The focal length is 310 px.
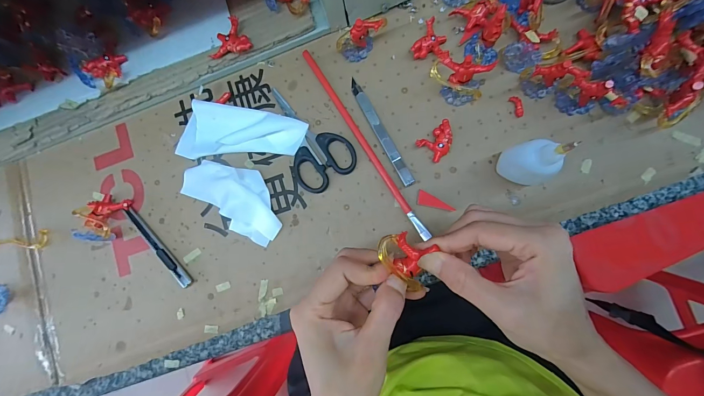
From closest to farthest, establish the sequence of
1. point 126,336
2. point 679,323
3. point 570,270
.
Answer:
1. point 570,270
2. point 126,336
3. point 679,323

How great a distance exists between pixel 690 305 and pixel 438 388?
940 millimetres

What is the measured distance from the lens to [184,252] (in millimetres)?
346

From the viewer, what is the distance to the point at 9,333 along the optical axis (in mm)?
356

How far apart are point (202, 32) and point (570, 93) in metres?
0.423

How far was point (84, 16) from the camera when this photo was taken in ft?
1.152

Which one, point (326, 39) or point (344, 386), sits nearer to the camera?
point (344, 386)

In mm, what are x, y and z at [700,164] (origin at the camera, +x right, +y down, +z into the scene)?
(339, -33, 304)

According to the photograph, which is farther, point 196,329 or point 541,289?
point 196,329

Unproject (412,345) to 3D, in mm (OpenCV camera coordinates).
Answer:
(79, 192, 405)

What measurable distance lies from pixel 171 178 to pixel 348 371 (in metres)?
0.294

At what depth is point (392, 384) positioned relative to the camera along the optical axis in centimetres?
35.0

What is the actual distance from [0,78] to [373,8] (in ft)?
1.420

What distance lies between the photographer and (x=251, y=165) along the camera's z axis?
0.348m

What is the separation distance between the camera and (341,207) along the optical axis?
0.332 metres

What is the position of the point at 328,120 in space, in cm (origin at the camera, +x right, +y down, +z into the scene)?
(-2.6, -8.6, 34.4)

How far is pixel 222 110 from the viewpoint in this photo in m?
0.355

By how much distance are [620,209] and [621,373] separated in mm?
181

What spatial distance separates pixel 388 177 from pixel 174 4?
0.322 m

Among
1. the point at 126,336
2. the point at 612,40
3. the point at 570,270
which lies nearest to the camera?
the point at 570,270

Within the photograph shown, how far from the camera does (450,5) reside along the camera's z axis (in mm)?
343

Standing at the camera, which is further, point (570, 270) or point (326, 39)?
point (326, 39)

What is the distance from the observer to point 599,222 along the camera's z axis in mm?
313
